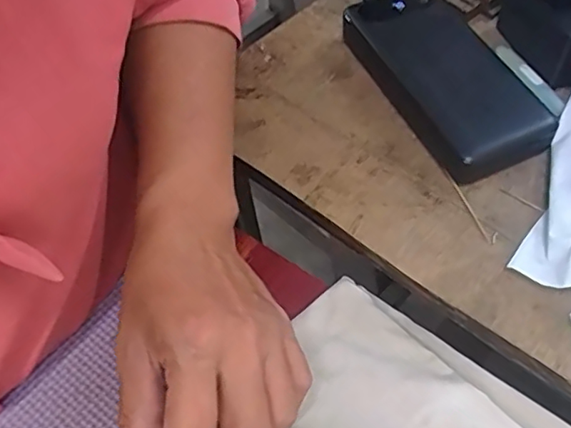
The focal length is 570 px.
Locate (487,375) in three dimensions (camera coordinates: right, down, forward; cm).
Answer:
(11.0, 8.9, 30.1)

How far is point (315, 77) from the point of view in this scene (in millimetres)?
387

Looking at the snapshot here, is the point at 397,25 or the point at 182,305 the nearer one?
the point at 182,305

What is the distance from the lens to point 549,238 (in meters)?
0.29

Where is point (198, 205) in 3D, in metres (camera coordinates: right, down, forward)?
(-0.042, -0.004, 0.300)

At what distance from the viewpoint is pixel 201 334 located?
0.24m

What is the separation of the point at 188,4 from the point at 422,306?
22.7 cm

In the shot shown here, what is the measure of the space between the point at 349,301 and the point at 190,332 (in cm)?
11.3

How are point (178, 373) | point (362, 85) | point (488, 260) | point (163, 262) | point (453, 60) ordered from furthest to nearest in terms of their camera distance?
point (362, 85) > point (453, 60) > point (488, 260) > point (163, 262) > point (178, 373)

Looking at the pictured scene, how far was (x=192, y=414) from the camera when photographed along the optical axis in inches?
9.12

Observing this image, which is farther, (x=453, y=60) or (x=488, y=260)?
(x=453, y=60)

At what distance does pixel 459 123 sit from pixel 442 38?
76 mm

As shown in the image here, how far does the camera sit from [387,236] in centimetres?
31.6

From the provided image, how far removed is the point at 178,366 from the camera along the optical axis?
23.6cm

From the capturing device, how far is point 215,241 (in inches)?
11.55

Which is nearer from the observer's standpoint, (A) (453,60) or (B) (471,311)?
(B) (471,311)

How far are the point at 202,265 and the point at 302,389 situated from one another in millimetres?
75

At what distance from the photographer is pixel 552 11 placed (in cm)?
35.0

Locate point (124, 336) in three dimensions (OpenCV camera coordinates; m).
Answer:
(-0.069, 0.054, 0.266)

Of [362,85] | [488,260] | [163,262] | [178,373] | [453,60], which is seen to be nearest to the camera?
[178,373]

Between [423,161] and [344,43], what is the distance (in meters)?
0.12

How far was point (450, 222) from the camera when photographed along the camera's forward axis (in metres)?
0.32

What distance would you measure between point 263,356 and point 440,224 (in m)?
0.13
